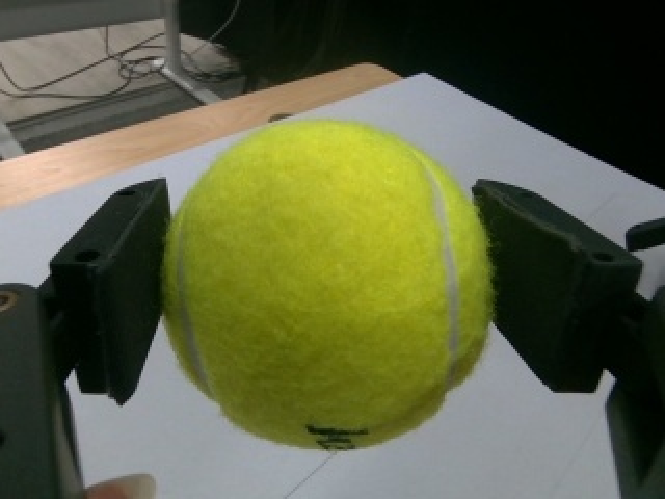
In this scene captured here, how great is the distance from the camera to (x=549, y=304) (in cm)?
8.5

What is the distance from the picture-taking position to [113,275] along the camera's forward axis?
7.0cm

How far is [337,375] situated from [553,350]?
43 millimetres

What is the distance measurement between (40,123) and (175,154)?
1.56 meters

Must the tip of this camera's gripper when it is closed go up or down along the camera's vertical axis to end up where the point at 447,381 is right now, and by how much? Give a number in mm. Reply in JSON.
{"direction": "down", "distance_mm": 26}

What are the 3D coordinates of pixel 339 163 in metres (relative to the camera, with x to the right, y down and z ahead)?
(0.001, -0.013, 0.066)

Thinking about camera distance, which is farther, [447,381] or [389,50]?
[389,50]

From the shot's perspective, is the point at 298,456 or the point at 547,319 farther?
the point at 298,456

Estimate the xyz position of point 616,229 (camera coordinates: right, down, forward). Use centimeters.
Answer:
(27.5, -1.9, 46.5)

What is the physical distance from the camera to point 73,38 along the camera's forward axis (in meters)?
2.19

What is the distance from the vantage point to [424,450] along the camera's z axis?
263 millimetres

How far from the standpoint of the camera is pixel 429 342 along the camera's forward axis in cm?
6.7

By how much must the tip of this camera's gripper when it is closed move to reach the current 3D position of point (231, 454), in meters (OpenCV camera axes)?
(-0.049, 0.115, 0.131)

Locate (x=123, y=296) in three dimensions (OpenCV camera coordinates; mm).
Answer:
(-36, 8, 74)

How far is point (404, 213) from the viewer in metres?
0.07

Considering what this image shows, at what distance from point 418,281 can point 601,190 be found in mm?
541

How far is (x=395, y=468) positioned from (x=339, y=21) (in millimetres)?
1598

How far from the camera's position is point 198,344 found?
69 millimetres

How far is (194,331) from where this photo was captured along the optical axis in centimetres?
6.9

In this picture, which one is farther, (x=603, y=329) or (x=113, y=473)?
(x=113, y=473)

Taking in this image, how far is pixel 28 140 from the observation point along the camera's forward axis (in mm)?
1516

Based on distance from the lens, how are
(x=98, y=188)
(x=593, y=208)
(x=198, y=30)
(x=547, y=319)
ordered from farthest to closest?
(x=198, y=30)
(x=593, y=208)
(x=98, y=188)
(x=547, y=319)

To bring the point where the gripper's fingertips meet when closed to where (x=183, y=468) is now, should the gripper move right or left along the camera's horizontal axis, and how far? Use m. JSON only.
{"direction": "left", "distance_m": 0.072}

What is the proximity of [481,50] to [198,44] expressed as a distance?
1588 millimetres

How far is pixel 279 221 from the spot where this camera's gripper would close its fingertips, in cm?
4.6

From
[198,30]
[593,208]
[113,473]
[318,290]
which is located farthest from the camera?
[198,30]

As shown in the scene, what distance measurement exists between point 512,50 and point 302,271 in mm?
1376
